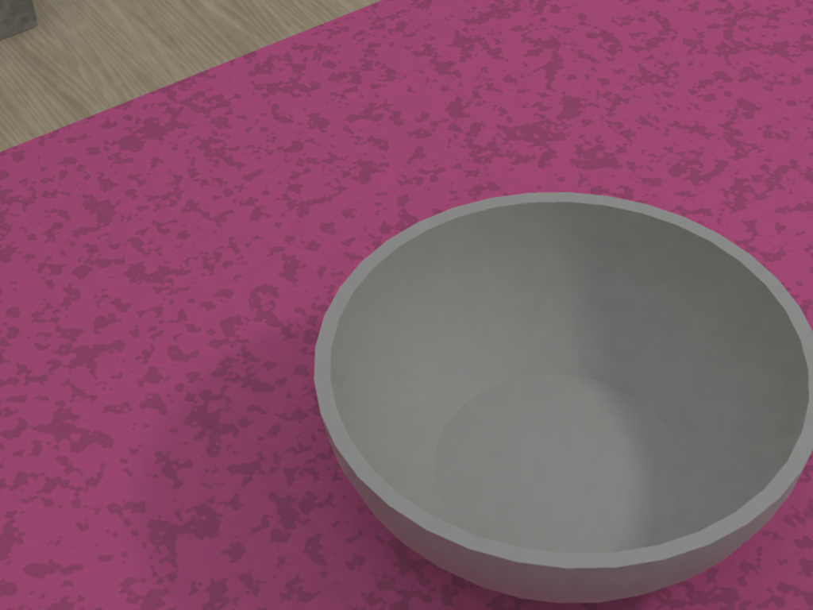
<question>Work out how far the bowl at (567, 394) is from point (691, 490).</question>
<answer>35mm.</answer>
<question>Camera distance of point (756, 306)?</question>
<answer>308mm.</answer>
<question>Which one is farther, camera-wise: the bowl at (567, 394) or point (526, 113)?</question>
<answer>Point (526, 113).</answer>
<question>Quick sanity check: point (531, 547) more than 700mm out from the camera? (yes/no)</question>
<answer>No.</answer>
